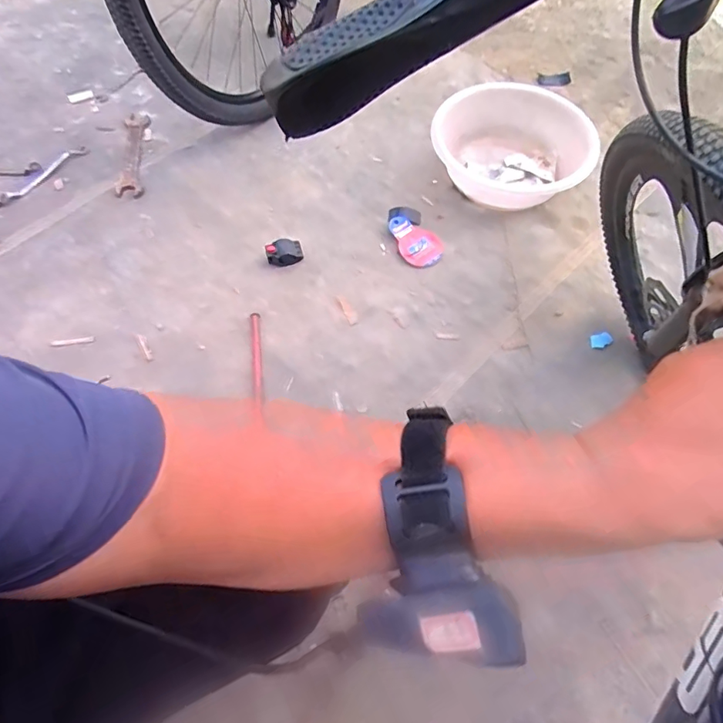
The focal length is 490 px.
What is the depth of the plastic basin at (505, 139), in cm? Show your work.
Opposite edges: (432, 144), (600, 145)
Actual span ≈ 37.4 cm
Span in the image = sqrt((600 - 432)^2 + (145 - 144)^2) = 168 px
Depth = focal length * actual span / span in the image = 490 * 37.4 / 168 = 109.1 cm
